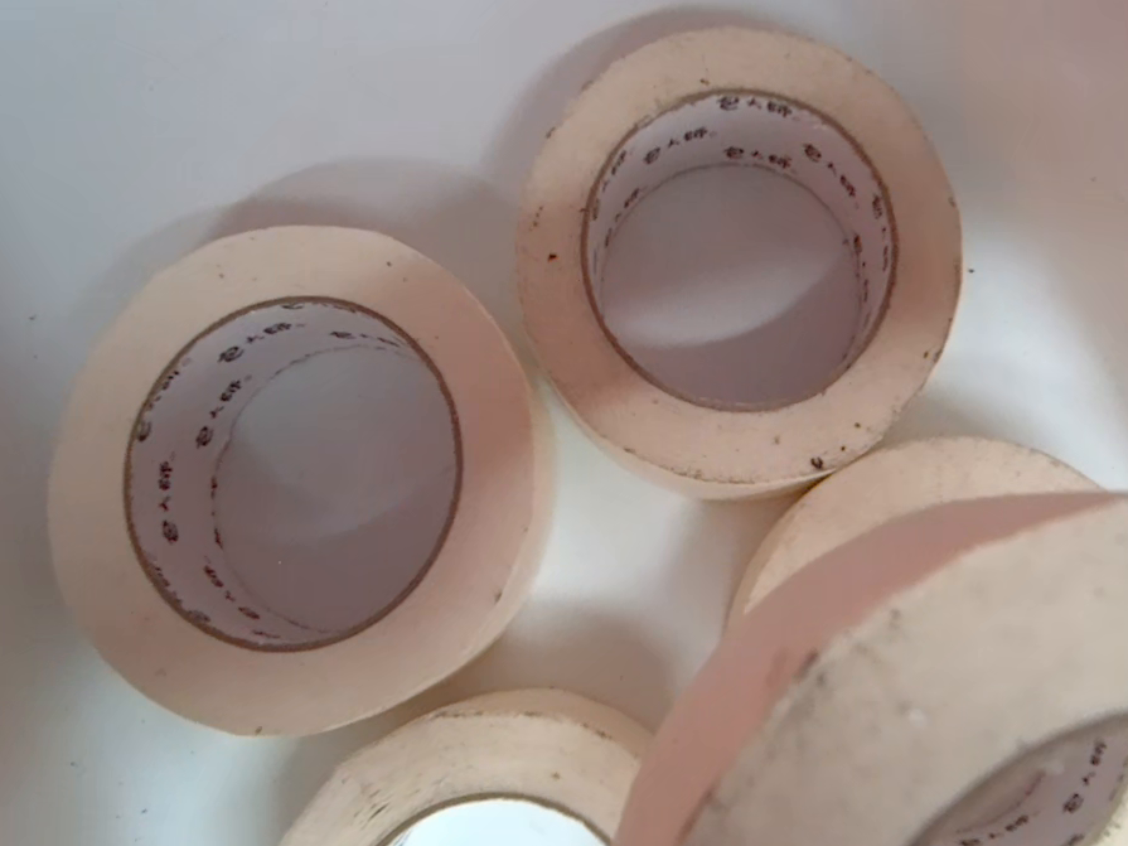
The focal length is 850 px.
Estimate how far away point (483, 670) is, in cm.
23.0
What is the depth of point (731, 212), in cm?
25.1
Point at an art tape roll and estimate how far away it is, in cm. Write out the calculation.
Location: (306, 654)
Edges: (72, 608), (512, 351)
Span in pixels = √((512 - 72)² + (608 - 351)²) = 510 px
True span ≈ 11.6 cm
Distance = focal length × true span / span in pixels = 850 × 11.6 / 510 = 19.3 cm
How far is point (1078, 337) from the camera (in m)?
0.24
